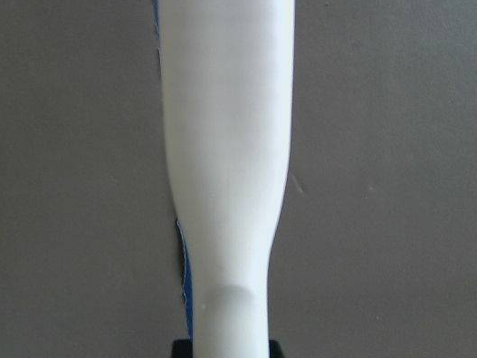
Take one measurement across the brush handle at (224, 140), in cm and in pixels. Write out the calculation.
True size ≈ 3.5 cm
Edge pixels: (166, 140), (289, 140)
Size in pixels = 289 - 166 = 123 px
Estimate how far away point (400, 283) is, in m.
0.28
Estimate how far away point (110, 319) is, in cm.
29.5
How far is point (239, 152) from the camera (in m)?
0.11
